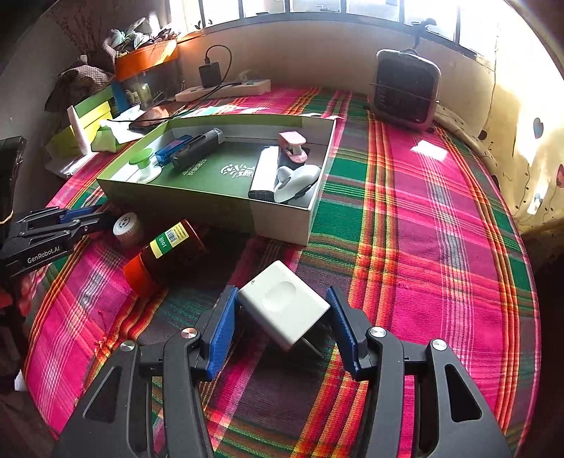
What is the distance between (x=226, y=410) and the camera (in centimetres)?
8.7

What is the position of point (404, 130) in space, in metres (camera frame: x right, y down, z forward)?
(0.204, -0.174, 0.284)

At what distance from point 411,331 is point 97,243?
0.280 m

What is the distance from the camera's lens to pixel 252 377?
0.099 m

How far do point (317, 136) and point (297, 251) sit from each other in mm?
151

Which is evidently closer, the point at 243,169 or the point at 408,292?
the point at 408,292

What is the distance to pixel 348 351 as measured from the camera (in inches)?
2.94

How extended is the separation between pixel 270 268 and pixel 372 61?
1.779 ft

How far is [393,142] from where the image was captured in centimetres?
25.3

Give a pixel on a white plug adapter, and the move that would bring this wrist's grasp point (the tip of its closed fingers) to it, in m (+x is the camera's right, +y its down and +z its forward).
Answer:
[282,306], offset (0.000, -0.001, -0.024)

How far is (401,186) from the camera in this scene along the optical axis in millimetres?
191

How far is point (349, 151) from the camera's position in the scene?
23.3 centimetres

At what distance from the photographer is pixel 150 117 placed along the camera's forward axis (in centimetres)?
34.1

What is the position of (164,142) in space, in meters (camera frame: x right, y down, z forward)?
(-0.174, -0.141, 0.270)

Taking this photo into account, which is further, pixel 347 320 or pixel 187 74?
pixel 187 74

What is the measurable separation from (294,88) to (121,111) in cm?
55.3

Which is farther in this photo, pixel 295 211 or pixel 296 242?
pixel 296 242

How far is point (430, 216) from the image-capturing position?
164mm
